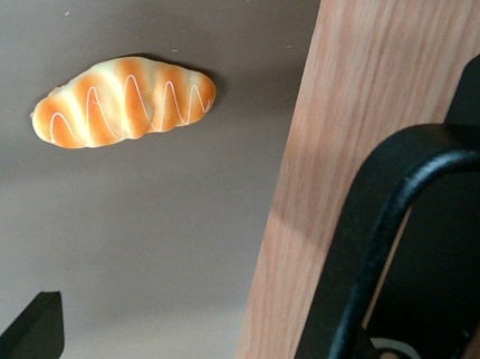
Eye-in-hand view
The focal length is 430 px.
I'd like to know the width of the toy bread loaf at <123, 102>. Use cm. 5.9 centimetres
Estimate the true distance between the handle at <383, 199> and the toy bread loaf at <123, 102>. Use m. 0.234 metres
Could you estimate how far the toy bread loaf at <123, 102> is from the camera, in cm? 30.4 centimetres
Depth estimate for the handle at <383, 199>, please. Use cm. 9.9 centimetres
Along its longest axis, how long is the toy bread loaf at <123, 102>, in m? 0.134 metres
